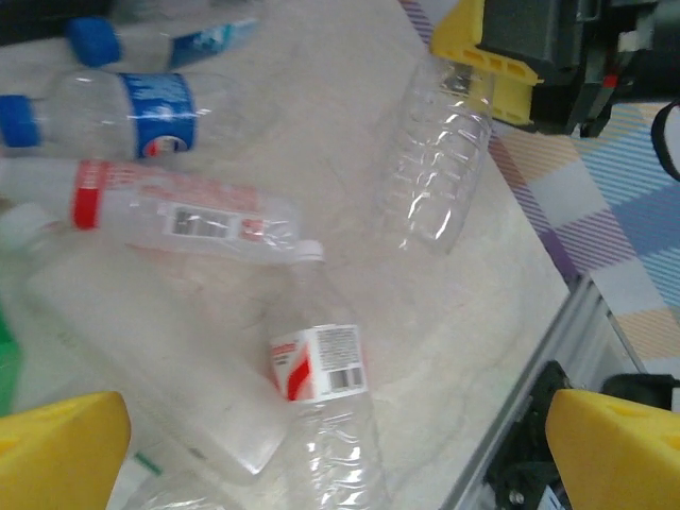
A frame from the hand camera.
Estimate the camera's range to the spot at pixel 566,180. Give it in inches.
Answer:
24.9 inches.
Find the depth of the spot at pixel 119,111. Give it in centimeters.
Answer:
26.5 centimeters.
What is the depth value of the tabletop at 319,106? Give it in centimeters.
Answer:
44.2 centimeters.
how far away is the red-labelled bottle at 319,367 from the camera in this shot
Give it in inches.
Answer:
11.0 inches.
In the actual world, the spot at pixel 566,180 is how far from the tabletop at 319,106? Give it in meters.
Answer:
0.419 meters.
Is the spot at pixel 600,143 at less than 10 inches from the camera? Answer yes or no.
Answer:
No.
